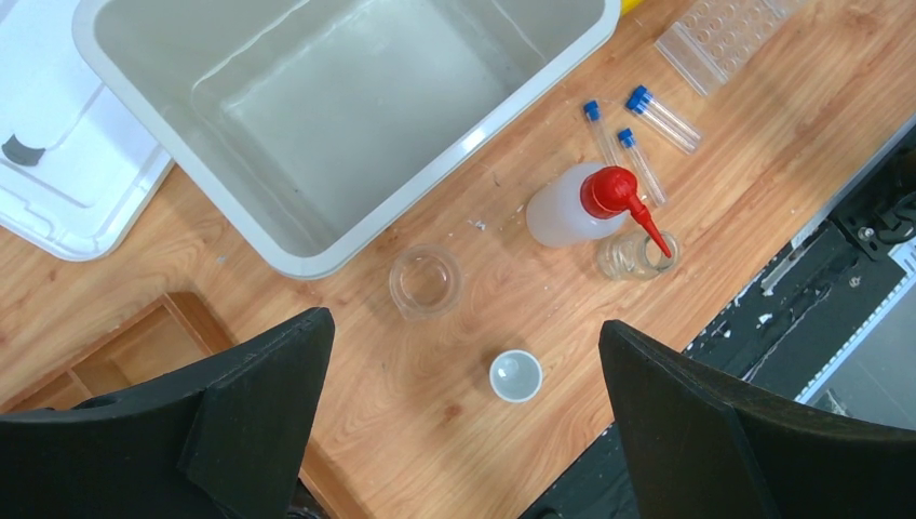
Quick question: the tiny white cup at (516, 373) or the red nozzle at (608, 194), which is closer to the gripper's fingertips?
the red nozzle
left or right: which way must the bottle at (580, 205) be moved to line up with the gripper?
left
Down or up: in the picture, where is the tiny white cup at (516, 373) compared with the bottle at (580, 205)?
down
